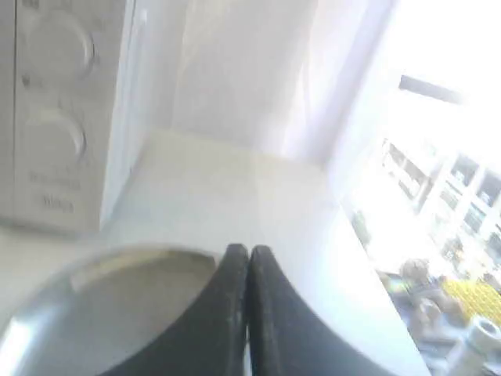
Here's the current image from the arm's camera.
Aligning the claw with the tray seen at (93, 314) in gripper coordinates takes 4.9 in to the left and 5.7 in down.
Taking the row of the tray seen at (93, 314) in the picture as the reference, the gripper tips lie above it.
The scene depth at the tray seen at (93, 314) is 12.4 in.
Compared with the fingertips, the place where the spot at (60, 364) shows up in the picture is lower.
